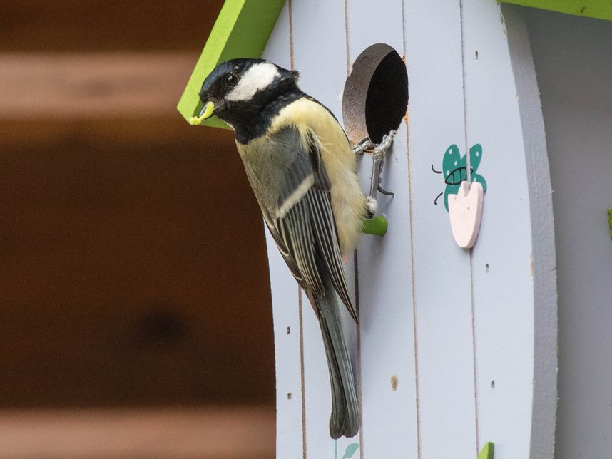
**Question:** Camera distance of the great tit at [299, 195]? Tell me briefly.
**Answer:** Looks like 652 millimeters.

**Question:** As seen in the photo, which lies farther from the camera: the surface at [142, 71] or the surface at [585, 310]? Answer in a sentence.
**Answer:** The surface at [142, 71] is the farther one.

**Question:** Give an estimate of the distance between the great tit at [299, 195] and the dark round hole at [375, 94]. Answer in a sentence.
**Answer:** They're about 75 millimeters apart.

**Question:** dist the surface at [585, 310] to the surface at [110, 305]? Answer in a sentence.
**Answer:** My estimate is 210 millimeters.

